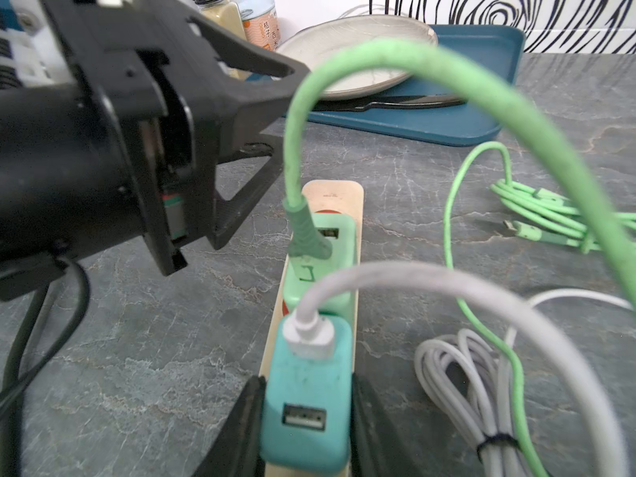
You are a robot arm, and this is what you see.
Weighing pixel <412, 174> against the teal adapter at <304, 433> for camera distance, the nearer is the teal adapter at <304, 433>.
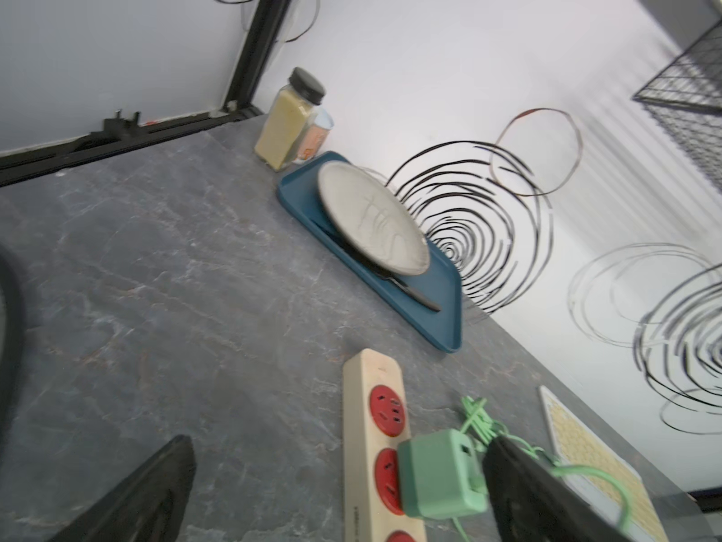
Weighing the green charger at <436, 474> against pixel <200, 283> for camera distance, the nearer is the green charger at <436, 474>.
